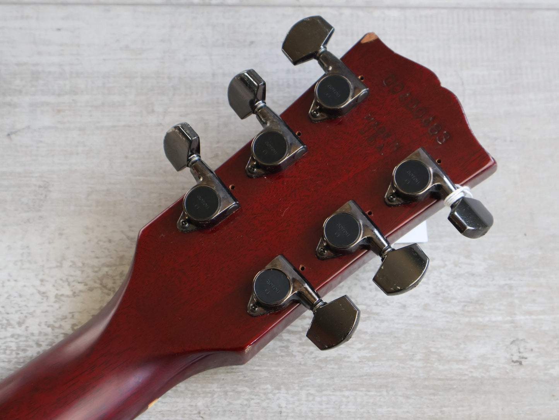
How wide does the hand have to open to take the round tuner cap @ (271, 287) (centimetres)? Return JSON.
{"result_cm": 1.6}
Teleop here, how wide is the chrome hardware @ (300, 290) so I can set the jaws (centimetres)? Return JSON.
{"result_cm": 2.1}
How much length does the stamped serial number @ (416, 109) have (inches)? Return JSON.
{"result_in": 1.6}
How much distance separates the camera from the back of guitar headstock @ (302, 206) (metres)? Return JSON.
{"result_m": 0.358}
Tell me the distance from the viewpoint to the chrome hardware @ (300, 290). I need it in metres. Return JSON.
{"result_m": 0.339}
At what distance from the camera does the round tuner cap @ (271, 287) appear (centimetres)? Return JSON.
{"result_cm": 33.9}
